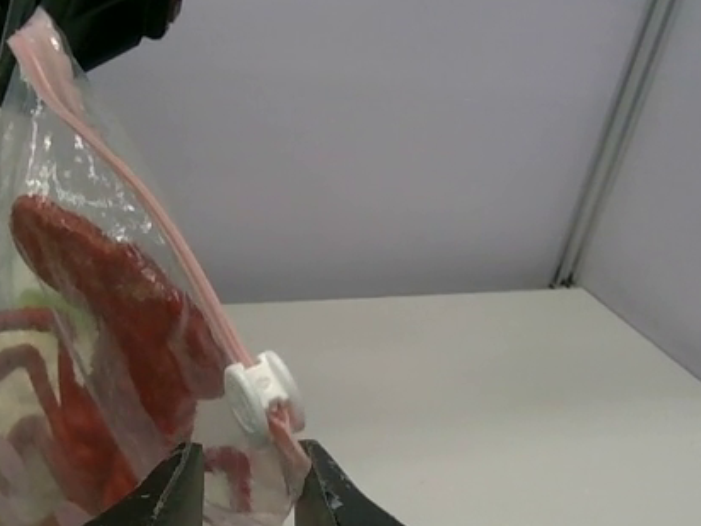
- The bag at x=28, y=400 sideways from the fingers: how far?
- Close to 3.3 inches left.
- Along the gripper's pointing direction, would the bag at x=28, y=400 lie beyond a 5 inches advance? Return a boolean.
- False
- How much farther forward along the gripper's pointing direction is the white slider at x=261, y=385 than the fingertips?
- The white slider at x=261, y=385 is 0.6 inches ahead.
